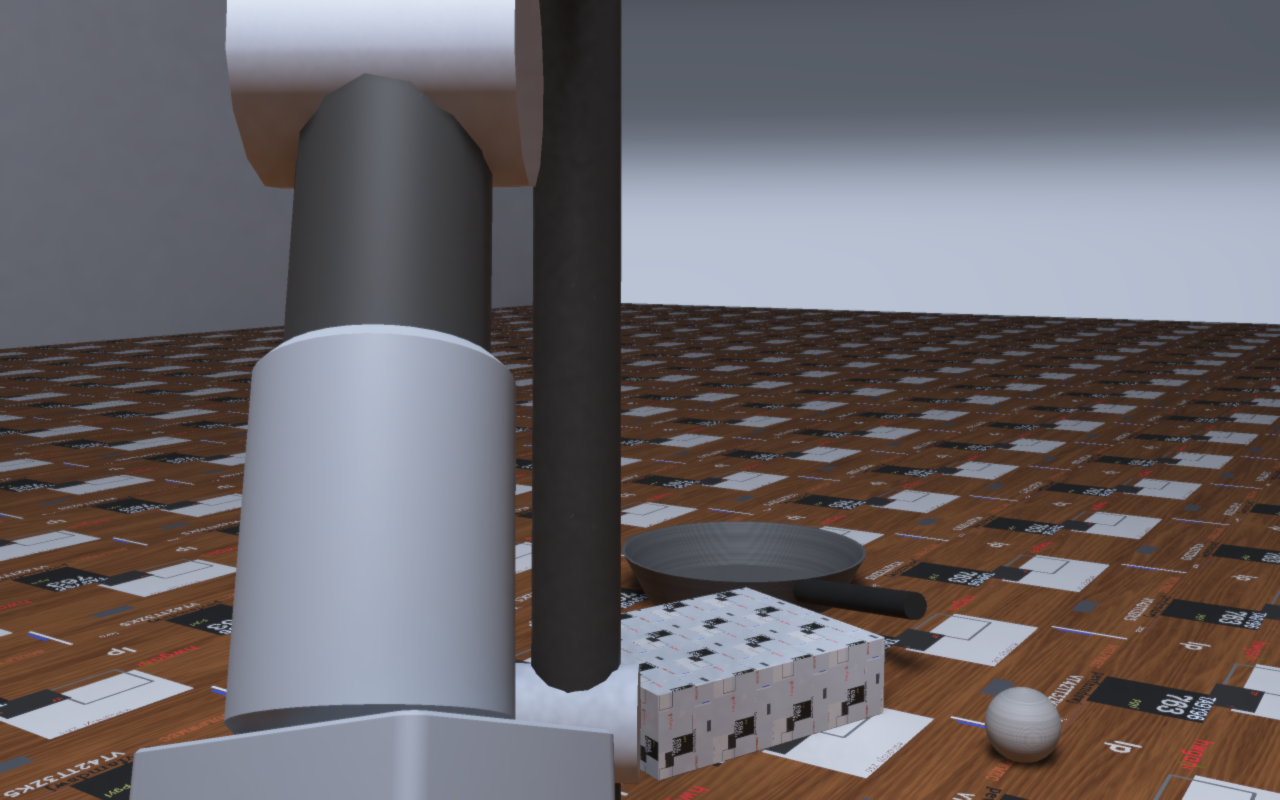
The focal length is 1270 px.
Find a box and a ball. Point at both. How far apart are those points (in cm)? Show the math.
Box: at (744, 677), depth ≈ 86.3 cm
Ball: at (1023, 724), depth ≈ 83.5 cm
Offset in the image plane ≈ 18.3 cm
Depth offset = 86.3 − 83.5 = 2.8 cm
Total distance = √(offset in the image plane² + depth offset²) = √(18.3² + 2.8²) = 18.5 cm
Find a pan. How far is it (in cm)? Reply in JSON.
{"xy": [761, 562], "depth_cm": 134.9}
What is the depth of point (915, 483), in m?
1.80
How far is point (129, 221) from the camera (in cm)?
433.1
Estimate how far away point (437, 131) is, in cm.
24.6
